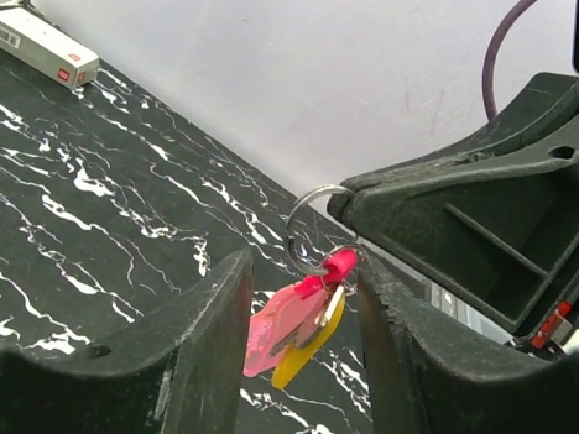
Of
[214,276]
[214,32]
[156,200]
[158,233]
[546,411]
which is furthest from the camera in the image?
[214,32]

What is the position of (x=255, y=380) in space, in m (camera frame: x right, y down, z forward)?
(-0.029, 0.141, 0.422)

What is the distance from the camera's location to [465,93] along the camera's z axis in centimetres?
61.8

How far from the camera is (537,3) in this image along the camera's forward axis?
551 mm

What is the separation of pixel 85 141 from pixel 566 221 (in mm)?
495

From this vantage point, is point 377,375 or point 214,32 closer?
point 377,375

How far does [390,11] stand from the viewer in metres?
0.601

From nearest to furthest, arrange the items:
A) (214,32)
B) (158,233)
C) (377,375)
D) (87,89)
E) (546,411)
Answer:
(546,411), (377,375), (158,233), (87,89), (214,32)

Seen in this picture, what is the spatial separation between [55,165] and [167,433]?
1.577 feet

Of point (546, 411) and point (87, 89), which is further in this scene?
point (87, 89)

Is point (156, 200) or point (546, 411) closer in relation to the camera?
point (546, 411)

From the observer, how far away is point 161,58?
71.8 centimetres

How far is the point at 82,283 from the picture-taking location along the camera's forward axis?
0.401 m

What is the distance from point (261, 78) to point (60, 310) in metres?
0.431

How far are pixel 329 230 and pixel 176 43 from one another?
0.349m

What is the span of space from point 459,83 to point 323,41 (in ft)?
0.613

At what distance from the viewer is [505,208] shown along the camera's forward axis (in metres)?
0.171

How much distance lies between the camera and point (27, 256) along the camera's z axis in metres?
0.393

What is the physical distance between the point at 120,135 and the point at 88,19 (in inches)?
10.69

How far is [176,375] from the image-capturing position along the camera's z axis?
0.068 meters

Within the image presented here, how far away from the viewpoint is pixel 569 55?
0.565 meters

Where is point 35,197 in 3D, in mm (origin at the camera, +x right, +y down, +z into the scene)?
(-228, -18, 442)

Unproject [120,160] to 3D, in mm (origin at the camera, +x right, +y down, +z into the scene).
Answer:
(-188, -64, 546)
